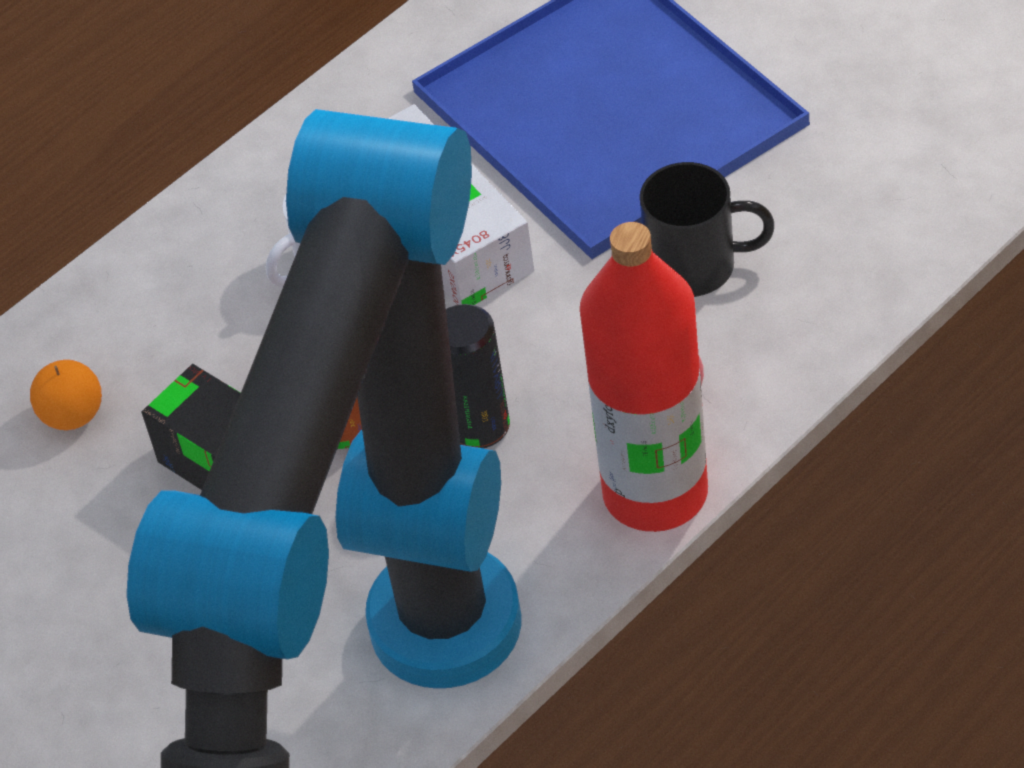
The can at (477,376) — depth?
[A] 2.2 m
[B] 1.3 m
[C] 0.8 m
[A] 2.2 m
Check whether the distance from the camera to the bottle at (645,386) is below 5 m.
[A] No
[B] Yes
[B] Yes
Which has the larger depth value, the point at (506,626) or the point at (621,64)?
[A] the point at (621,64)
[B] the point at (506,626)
[A] the point at (621,64)
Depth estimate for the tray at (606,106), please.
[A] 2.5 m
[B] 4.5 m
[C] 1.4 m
[A] 2.5 m
